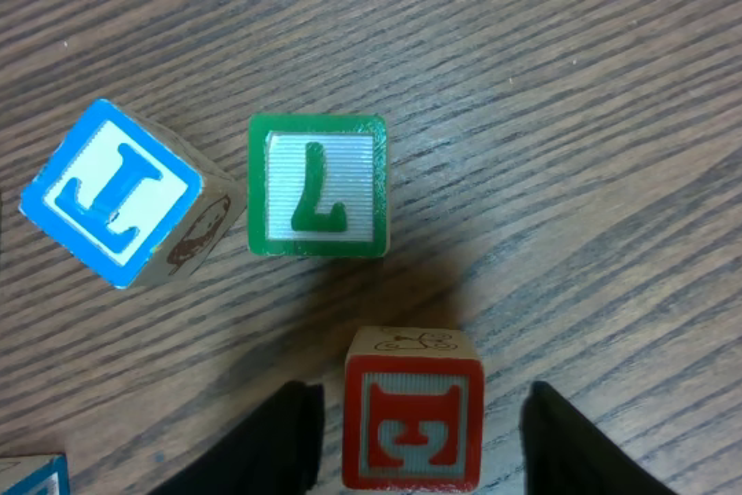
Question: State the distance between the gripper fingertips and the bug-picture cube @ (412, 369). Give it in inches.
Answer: 0.3 in

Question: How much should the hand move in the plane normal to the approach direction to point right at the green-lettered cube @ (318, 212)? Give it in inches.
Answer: left 0.7 in and up 1.5 in

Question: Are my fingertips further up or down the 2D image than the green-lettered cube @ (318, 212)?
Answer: down

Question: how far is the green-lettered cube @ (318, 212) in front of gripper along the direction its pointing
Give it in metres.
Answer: 0.017 m

